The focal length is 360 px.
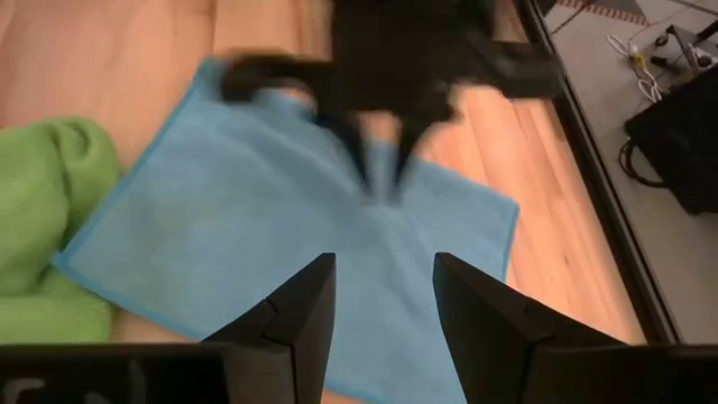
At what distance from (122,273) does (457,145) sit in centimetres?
29.4

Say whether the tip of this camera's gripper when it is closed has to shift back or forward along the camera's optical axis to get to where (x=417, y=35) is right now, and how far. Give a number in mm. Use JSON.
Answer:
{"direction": "forward", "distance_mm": 25}

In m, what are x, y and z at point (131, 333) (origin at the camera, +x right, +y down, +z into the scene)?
(-0.128, 0.073, 0.206)

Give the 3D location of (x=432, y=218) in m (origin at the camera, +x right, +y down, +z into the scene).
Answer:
(0.064, 0.011, 0.310)

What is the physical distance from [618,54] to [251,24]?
2.844 m

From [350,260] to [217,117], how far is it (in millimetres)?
152

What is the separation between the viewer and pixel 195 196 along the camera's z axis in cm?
25.2

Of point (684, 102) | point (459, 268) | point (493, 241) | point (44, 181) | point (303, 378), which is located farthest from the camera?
point (684, 102)

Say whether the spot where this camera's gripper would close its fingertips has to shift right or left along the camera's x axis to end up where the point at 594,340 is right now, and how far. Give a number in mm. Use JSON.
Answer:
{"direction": "right", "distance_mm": 28}

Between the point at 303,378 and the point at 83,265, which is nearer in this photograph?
the point at 303,378

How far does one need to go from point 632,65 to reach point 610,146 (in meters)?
0.901

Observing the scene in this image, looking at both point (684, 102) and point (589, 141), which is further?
point (684, 102)

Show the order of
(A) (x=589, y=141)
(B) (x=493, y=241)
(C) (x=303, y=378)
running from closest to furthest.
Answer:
(C) (x=303, y=378) < (B) (x=493, y=241) < (A) (x=589, y=141)

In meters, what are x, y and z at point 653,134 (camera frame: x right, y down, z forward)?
(1.514, -0.362, 1.839)

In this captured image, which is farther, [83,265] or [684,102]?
[684,102]

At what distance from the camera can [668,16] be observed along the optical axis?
262.5 centimetres

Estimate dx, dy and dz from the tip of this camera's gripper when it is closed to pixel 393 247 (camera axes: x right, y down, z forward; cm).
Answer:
(1.8, 1.5, 17.6)

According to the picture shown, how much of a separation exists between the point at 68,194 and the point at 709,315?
224.0cm

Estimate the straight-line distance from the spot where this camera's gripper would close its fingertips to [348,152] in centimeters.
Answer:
12.4

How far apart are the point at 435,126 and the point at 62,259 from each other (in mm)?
220

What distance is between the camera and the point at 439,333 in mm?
267

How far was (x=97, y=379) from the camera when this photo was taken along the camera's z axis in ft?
0.116

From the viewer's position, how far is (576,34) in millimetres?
2309

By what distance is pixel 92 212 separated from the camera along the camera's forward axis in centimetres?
20.9

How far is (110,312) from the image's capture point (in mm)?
199

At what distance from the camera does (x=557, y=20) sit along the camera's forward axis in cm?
227.4

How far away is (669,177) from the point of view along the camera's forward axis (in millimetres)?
1813
